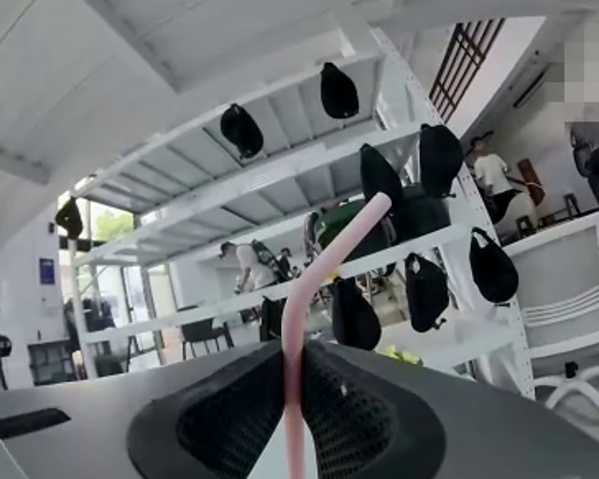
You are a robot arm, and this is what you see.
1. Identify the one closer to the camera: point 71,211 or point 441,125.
point 441,125
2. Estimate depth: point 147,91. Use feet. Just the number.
5.8
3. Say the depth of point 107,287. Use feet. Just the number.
14.5
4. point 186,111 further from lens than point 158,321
Yes
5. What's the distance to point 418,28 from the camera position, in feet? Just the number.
5.2
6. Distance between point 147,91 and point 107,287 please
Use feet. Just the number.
14.6
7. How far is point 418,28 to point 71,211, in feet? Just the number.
9.5
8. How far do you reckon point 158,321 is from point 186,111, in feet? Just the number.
5.8
